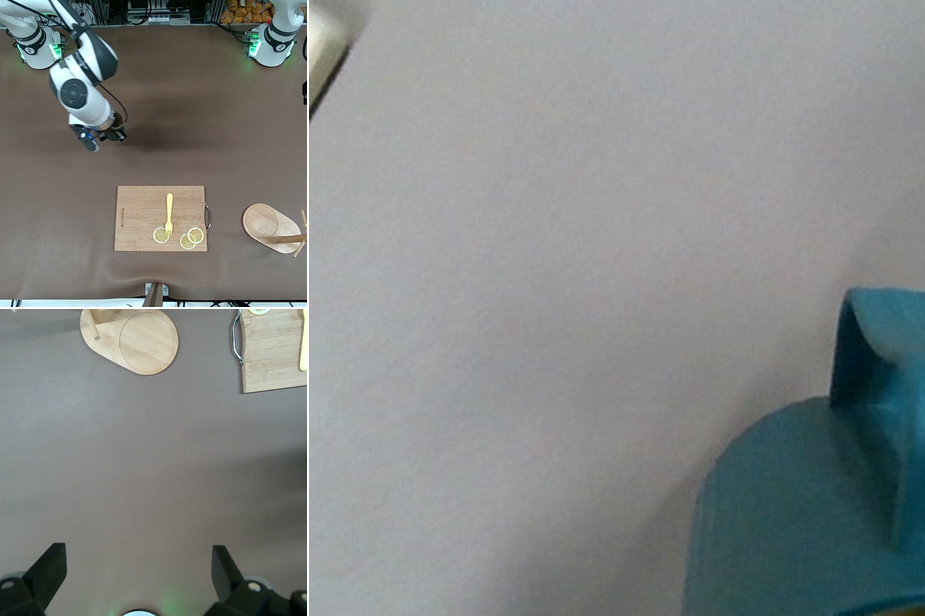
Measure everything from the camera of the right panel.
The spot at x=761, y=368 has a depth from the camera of 28.3 cm.
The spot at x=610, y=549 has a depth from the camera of 30.4 cm.
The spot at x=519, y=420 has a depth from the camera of 29.6 cm.
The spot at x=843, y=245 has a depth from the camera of 27.0 cm.
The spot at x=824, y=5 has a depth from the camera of 25.4 cm.
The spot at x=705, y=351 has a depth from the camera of 28.3 cm.
